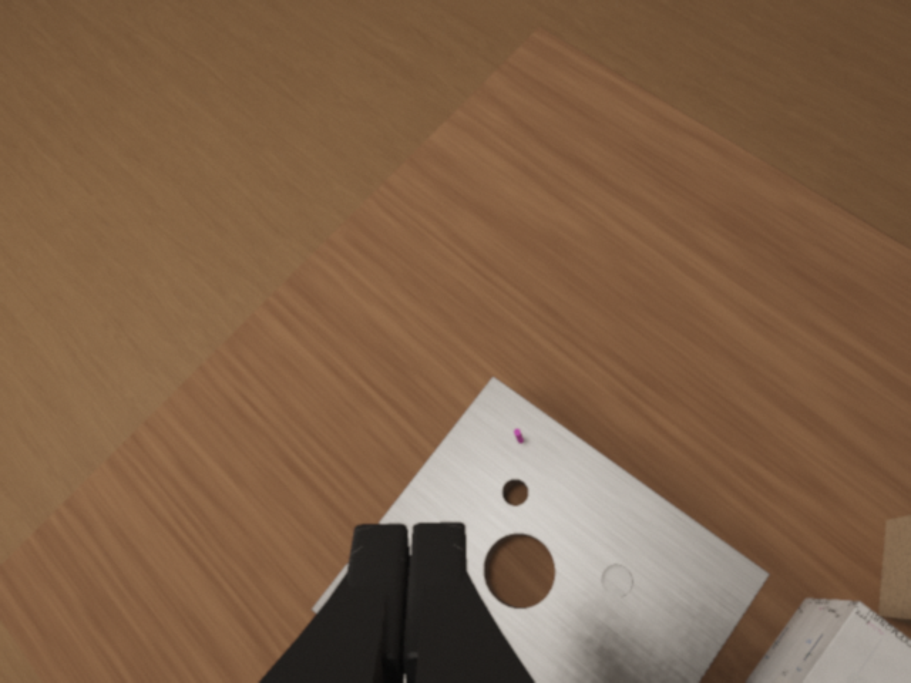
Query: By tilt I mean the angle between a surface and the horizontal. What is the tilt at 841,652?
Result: 0 deg.
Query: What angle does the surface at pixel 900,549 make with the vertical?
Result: 0 deg.
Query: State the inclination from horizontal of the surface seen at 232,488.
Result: 0 deg.
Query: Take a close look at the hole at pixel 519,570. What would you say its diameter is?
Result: 5 cm.
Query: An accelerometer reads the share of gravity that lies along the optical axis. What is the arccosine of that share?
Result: 22 deg.
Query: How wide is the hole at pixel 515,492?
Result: 2 cm.
